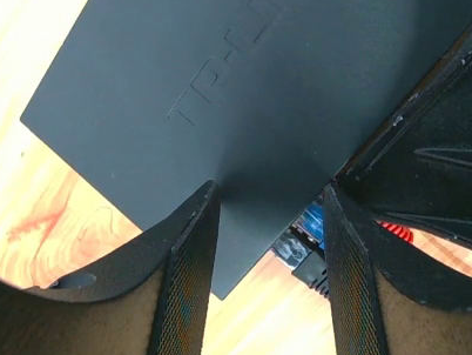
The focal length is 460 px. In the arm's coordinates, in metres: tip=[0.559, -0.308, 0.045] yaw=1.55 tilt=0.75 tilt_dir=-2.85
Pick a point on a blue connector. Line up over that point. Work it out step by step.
Blue connector: at (311, 220)
Spot straight below the gripper: (269, 192)
Error right in the picture ≈ 0.012 m
Error up in the picture ≈ -0.011 m
Picture right, in the arm's axes = (cos(yaw), sin(yaw)) = (cos(1.55), sin(1.55)) = (0.021, 1.000)
Picture up, in the arm's axes = (-sin(yaw), cos(yaw)) = (-1.000, 0.021)
Move = error right * picture right + error up * picture up = 0.012 * (0.021, 1.000) + (-0.011) * (-1.000, 0.021) = (0.011, 0.012) m
Goal = tip + move = (0.559, -0.308) + (0.011, 0.012) = (0.570, -0.296) m
Distance to move = sqrt(0.011^2 + 0.012^2) = 0.016 m
Lined up before the move (within 0.02 m)? 0.016 < 0.02, so yes
